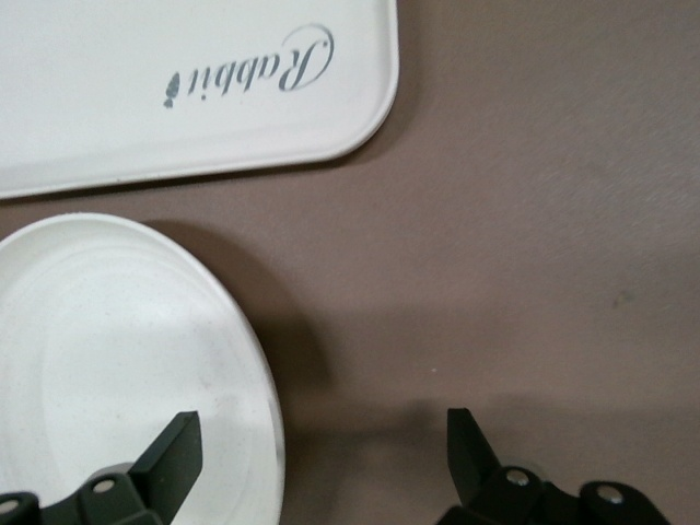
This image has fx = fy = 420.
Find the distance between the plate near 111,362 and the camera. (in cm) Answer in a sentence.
Its depth is about 20.5 cm.
